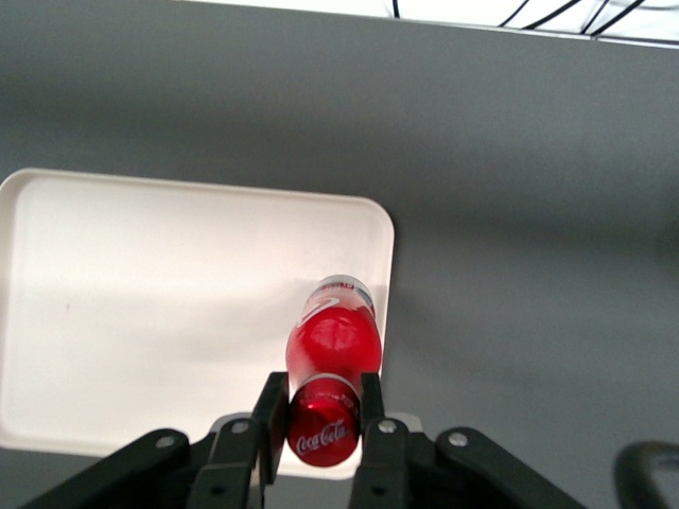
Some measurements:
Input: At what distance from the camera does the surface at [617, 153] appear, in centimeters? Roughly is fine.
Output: 39 cm.
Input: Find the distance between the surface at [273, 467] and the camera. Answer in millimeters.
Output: 131 mm.
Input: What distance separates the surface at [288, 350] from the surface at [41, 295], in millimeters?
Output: 334 mm.
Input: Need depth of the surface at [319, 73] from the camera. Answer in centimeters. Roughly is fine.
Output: 39 cm.
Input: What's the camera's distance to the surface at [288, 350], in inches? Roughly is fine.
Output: 7 in.
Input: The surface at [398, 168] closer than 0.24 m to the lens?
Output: Nope.
